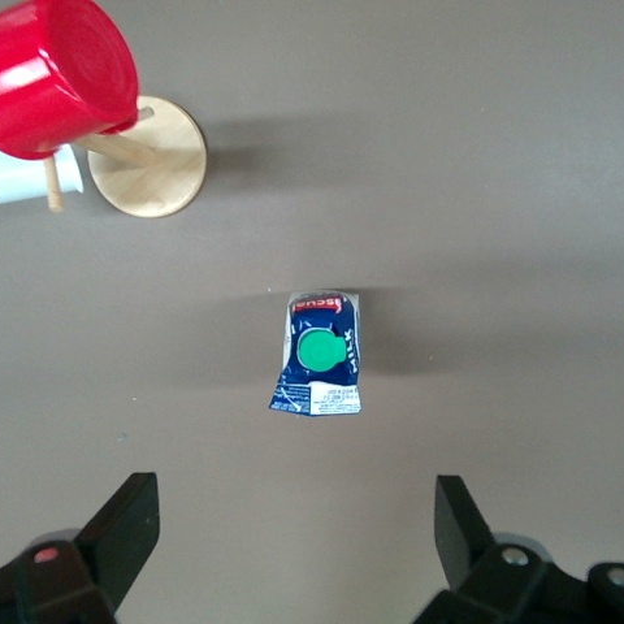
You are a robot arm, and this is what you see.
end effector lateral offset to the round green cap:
0.5 cm right
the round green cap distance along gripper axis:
21.5 cm
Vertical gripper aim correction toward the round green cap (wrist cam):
Up
